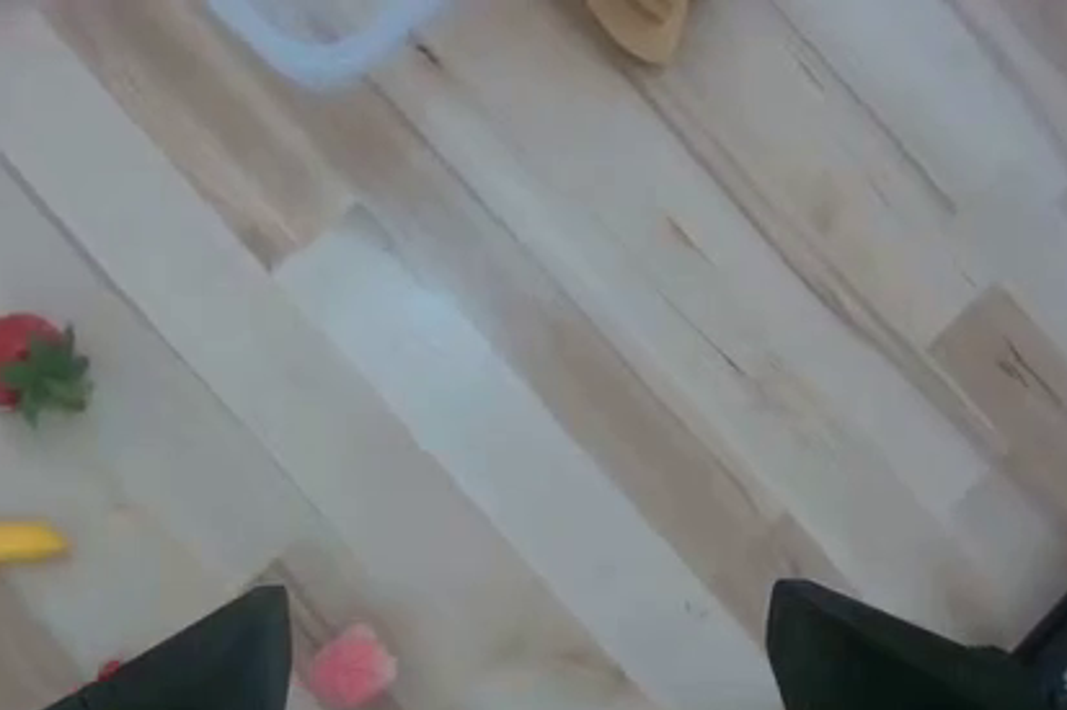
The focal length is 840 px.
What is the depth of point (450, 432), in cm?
30.9
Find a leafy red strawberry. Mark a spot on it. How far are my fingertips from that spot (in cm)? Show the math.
Where the fingertips would meet: at (534, 614), depth ≈ 10.9 cm
Leafy red strawberry: at (27, 370), depth ≈ 26.9 cm
Ahead = object depth − fingertip depth = 26.9 − 10.9 = 16.0 cm
Right of the fingertips ≈ -14.8 cm
Down from the fingertips ≈ -5.1 cm
Total distance = √(ahead² + right² + down²) = √(16.0² + (-14.8)² + (-5.1)²) = 22.4 cm
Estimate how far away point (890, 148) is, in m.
0.34
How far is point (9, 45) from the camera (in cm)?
30.6
